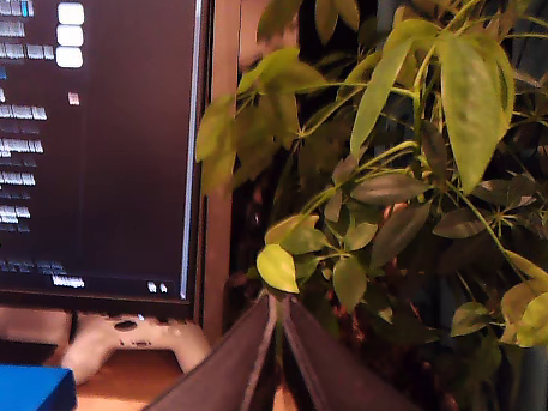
farther from camera: point x=6, y=84 than point x=469, y=156? yep
Now find how far point x=104, y=119 is from point x=469, y=156. (Unit: centimeters) approx. 33.1 cm
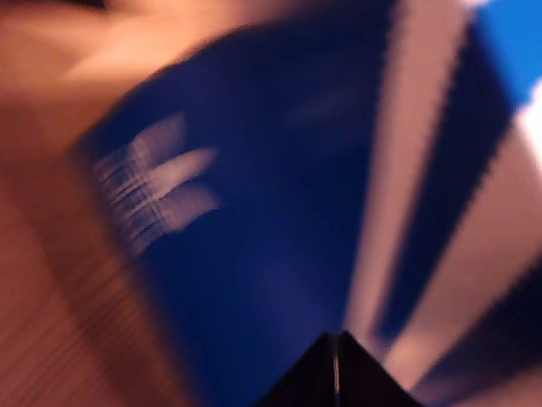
farther from camera: point x=363, y=349 than point x=130, y=154? nope
Now find how far point x=7, y=248 is from point x=148, y=64. (Unit: centimeters) approx. 16.6 cm
